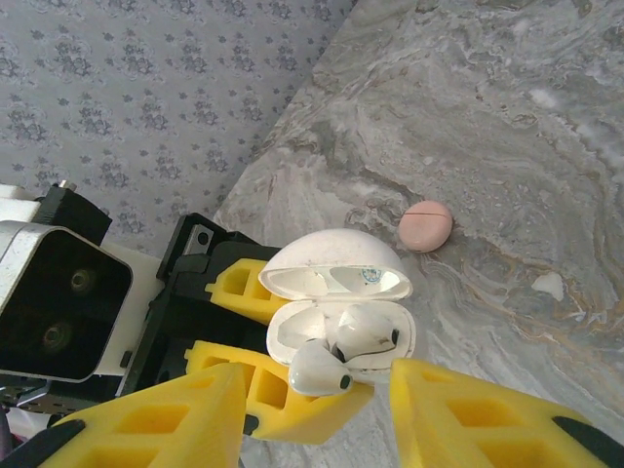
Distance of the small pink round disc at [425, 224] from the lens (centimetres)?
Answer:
34.0 centimetres
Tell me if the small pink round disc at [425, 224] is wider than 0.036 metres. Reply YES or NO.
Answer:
YES
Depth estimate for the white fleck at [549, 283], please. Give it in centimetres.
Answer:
27.0 centimetres
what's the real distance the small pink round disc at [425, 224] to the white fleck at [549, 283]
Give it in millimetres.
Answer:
107 millimetres
